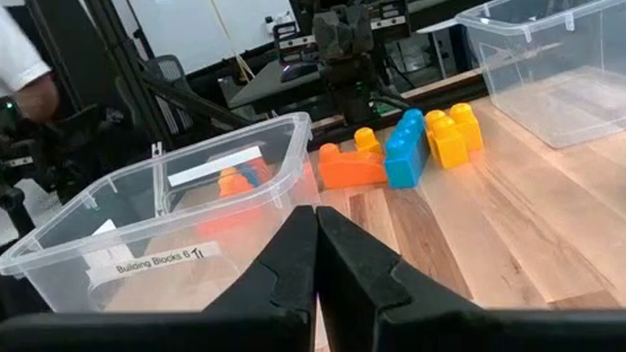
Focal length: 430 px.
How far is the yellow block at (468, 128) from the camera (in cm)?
55.0
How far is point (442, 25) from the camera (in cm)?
105.6
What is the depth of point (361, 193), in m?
0.554
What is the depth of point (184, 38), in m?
3.599
